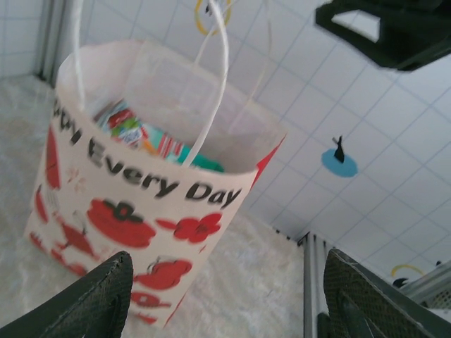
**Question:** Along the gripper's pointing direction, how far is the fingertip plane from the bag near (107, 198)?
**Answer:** About 9.9 cm

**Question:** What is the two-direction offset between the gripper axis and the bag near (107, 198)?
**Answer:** 8.7 cm left, 3.8 cm down

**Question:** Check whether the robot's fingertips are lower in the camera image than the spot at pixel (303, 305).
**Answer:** No

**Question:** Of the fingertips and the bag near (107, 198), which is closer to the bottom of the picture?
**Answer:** The fingertips

